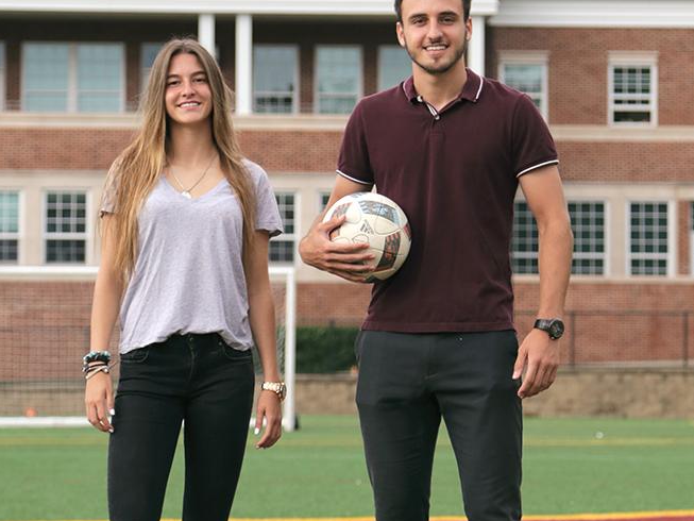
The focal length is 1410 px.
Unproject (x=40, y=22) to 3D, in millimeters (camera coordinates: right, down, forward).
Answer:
(-7826, -6073, 36072)

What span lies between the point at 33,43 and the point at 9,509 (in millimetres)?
27439

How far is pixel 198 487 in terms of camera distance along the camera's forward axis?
4876 mm

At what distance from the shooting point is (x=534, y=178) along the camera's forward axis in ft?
15.6

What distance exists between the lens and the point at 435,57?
4.73 m

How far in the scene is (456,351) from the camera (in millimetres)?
4653

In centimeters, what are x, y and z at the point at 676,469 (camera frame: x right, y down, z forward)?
(322, 204, 1382)

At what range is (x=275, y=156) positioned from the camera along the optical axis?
3428 centimetres

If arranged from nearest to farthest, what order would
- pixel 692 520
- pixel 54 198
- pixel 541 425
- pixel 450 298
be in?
pixel 450 298 < pixel 692 520 < pixel 541 425 < pixel 54 198

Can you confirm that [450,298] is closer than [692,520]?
Yes

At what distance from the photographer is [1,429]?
20.7 metres

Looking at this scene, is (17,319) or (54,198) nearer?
(17,319)

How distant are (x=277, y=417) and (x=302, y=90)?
106ft

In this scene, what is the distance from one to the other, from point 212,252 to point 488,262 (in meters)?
0.95

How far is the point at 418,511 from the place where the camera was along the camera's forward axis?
469 centimetres

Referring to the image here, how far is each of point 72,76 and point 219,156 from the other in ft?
105

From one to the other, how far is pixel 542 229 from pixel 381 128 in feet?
2.14

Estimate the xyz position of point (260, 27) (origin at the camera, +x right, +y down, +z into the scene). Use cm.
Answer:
(-225, -610, 3695)

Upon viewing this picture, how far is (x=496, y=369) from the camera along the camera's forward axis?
15.2ft

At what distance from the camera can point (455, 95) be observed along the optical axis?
4.84 m

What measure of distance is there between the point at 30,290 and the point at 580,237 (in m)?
13.4

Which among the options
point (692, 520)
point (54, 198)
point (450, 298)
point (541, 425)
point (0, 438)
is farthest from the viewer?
point (54, 198)

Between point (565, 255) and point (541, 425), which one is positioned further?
point (541, 425)
